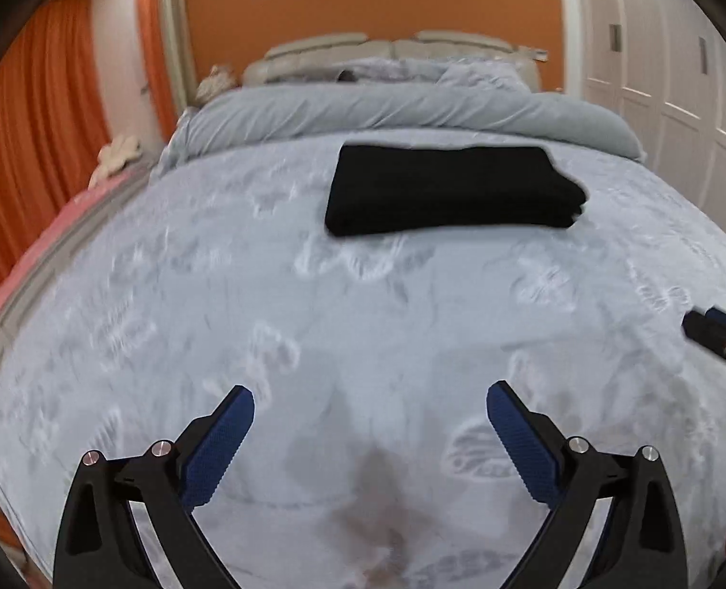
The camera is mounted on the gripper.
How far away from the viewer does the surface at 187,315 sit?
0.246 m
Along the viewing direction, how far away is the surface at 367,500?
0.126 m
From where the camera sits, does the surface at 485,163 lie nearer than the surface at 582,266? Answer yes or no.
no
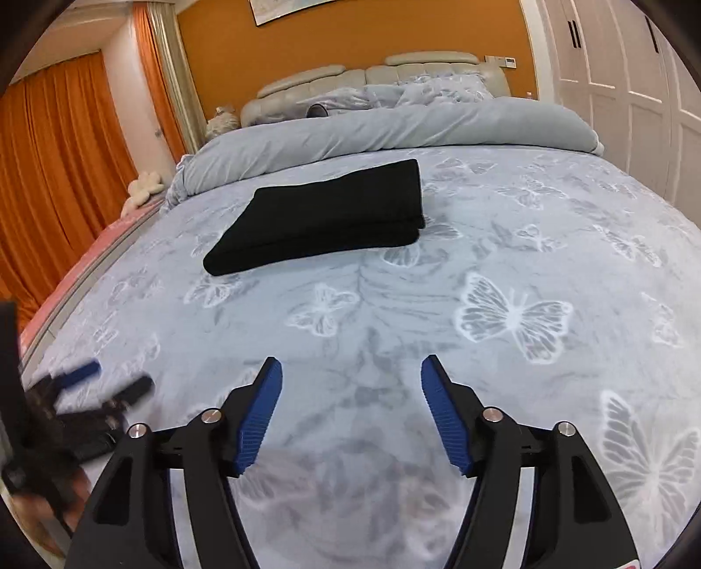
How far away from the viewer does the surface at 143,324 sit?
0.328 m
Along the viewing direction, how far away is the surface at 452,344?
0.202 m
From where the camera sits, does the surface at 123,345 lie nearer than the surface at 129,388? Answer yes or no.
no
